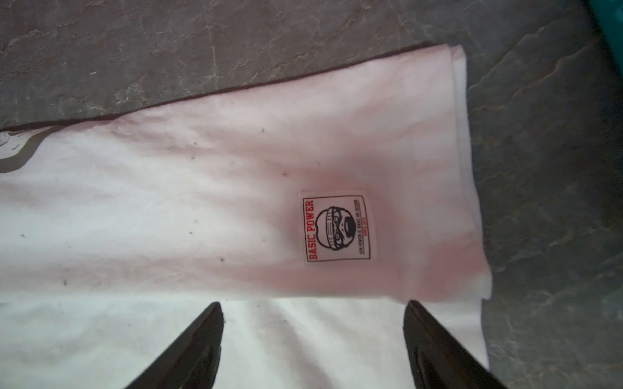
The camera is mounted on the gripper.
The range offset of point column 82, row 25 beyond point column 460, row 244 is 0.062 m.
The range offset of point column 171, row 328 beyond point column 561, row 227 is 0.026 m.
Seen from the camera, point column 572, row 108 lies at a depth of 0.124 m.
